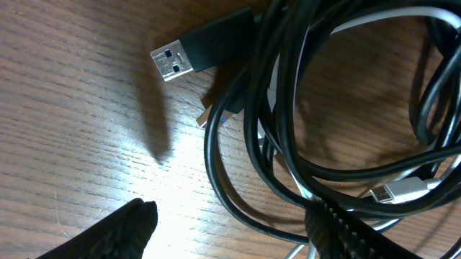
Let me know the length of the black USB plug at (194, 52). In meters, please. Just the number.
0.040
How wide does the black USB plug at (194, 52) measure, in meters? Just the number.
0.014
